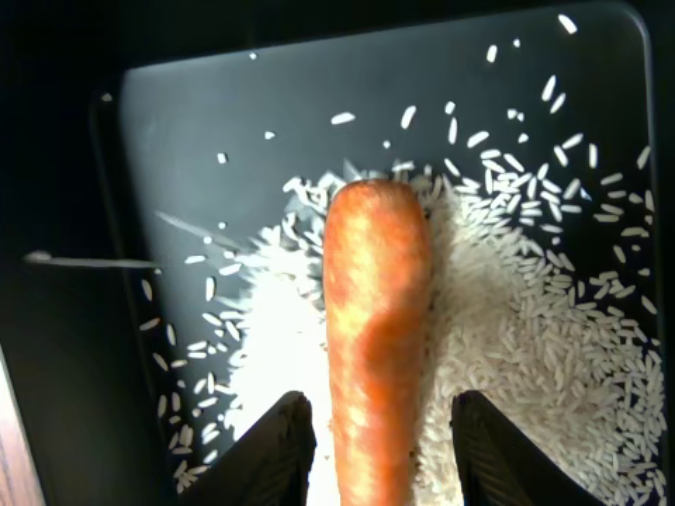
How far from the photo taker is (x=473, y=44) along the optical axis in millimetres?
128

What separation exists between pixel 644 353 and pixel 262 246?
0.418 ft

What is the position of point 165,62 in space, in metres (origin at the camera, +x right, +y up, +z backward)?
(-0.050, 0.055, -0.137)

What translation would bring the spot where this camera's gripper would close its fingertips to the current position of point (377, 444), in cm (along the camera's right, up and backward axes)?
(0.3, -1.8, -2.7)

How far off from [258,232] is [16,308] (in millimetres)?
63

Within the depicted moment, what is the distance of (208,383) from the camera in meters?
0.15

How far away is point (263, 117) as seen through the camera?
137mm

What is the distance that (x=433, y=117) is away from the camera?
133 millimetres

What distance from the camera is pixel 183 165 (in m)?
0.14

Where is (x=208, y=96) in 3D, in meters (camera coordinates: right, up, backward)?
(-0.037, 0.046, -0.137)

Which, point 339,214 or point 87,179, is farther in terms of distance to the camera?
point 87,179

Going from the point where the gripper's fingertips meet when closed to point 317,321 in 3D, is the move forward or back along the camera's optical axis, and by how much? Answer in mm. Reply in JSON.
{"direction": "forward", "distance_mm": 51}

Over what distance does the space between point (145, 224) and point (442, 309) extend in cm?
9.6

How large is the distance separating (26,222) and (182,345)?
56 millimetres

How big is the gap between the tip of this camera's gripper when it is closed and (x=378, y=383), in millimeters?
24

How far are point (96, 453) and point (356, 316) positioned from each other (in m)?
0.09

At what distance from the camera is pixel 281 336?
5.83 inches

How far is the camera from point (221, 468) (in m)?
0.07

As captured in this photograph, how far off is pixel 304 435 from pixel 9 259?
0.08 meters

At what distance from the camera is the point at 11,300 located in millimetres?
116

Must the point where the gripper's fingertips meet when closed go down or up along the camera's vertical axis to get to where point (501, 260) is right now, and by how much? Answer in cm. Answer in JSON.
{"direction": "up", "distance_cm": 3.2}

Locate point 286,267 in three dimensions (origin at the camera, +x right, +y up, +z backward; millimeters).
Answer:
(-16, -5, -144)

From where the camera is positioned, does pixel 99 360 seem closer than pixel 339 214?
No

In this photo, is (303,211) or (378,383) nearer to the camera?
(378,383)

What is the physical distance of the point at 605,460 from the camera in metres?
0.15
